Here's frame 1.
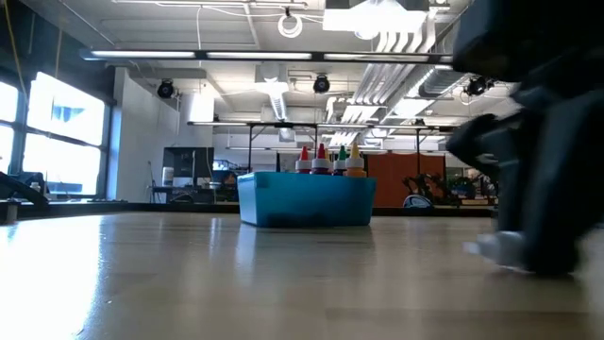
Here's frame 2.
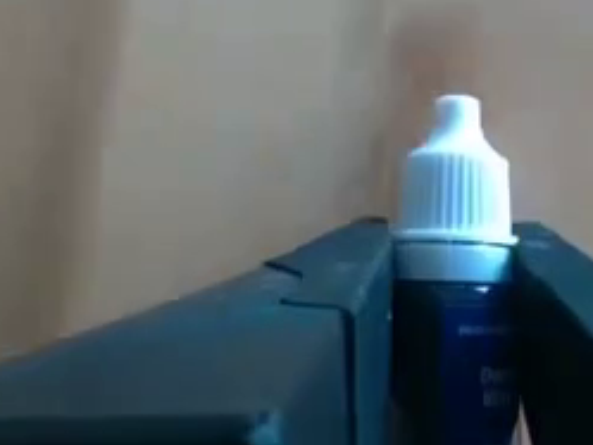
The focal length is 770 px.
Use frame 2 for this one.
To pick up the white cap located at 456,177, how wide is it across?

Roughly 13 millimetres

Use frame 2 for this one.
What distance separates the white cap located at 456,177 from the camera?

Roughly 94 millimetres

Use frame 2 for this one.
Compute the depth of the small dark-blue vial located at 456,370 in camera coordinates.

Roughly 89 millimetres

